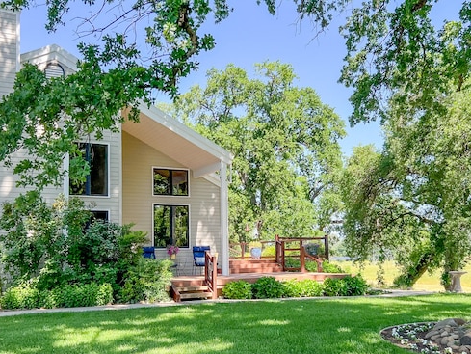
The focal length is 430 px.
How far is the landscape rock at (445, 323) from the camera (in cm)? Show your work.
Opposite edges: (434, 325), (457, 324)
Actual size ≈ 30.1 cm
Size in pixels = √((457 - 434)² + (325 - 324)²) = 23 px
Distance = focal length × actual size / size in pixels = 430 × 30.1 / 23 = 562.7 cm
